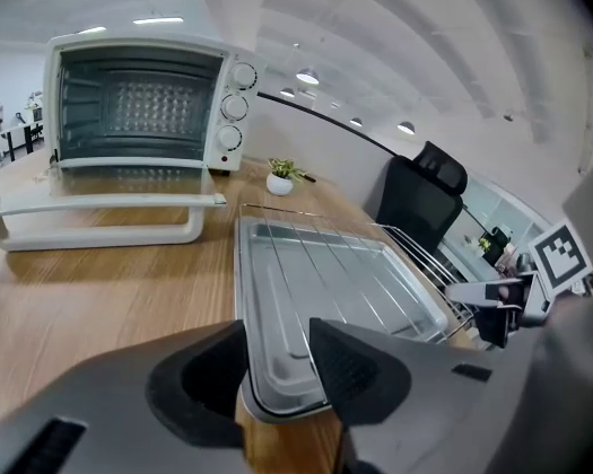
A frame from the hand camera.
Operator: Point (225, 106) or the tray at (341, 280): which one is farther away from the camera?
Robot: point (225, 106)
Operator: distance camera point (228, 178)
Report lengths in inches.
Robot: around 14.3 in
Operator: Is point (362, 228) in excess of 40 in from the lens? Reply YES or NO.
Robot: NO
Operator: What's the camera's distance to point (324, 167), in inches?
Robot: around 28.3 in
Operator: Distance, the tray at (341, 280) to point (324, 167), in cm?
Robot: around 64.4 cm
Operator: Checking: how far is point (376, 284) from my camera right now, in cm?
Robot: around 20.2 cm
